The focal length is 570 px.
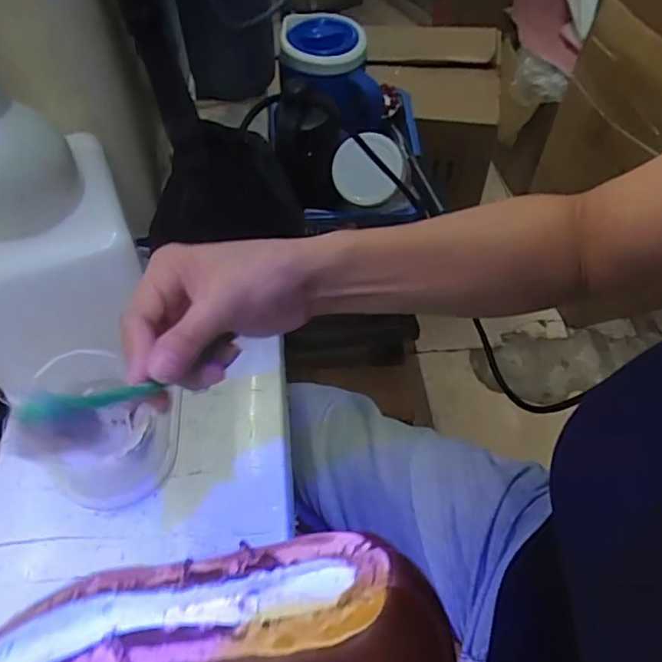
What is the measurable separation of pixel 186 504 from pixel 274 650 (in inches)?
9.71

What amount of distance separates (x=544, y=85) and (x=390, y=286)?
4.707 feet

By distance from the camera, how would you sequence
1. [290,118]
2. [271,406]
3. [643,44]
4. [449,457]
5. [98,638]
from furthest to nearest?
1. [643,44]
2. [290,118]
3. [449,457]
4. [271,406]
5. [98,638]

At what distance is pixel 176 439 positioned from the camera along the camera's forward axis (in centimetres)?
44.3

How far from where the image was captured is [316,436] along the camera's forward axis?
648mm

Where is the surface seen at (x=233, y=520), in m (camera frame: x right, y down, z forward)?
(-0.073, 0.141, 0.418)

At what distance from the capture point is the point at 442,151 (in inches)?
44.06

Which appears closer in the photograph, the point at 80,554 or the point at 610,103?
the point at 80,554

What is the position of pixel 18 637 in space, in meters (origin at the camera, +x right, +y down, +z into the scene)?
(-0.139, 0.137, 0.245)

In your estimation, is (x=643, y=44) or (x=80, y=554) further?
(x=643, y=44)

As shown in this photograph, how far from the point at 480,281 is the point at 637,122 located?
901 millimetres

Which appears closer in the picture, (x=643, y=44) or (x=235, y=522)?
(x=235, y=522)

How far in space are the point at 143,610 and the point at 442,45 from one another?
117.4cm

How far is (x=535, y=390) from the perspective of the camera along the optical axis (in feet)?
4.647

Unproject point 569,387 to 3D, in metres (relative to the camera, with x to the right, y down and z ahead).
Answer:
(0.580, 0.140, 1.425)

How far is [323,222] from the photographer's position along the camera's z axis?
2.723 feet

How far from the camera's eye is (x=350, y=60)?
816 millimetres

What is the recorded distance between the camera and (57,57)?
0.428m

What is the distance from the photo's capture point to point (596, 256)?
35.7cm

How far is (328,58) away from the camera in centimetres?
81.1

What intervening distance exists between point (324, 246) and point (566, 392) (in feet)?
4.043

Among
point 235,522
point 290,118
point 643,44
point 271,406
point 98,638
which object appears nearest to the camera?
point 98,638

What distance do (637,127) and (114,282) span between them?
1032 mm
